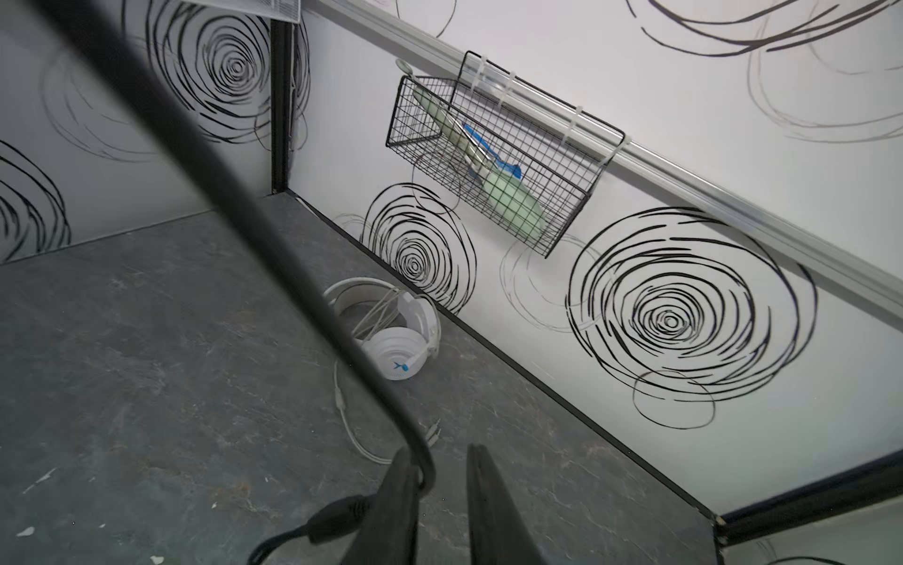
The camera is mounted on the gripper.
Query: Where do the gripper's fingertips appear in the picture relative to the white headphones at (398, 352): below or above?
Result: below
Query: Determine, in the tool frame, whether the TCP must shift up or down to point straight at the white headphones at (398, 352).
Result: down
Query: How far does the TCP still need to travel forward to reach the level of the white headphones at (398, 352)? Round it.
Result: 33 cm
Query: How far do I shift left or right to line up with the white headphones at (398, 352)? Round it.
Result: 6 cm to the left
